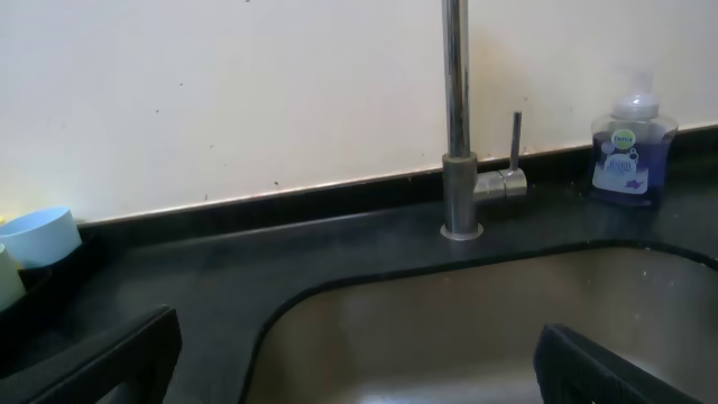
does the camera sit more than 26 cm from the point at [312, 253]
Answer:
Yep.
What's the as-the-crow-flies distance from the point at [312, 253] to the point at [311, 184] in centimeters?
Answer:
10 cm.
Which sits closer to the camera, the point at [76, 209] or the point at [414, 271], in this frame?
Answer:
The point at [414, 271].
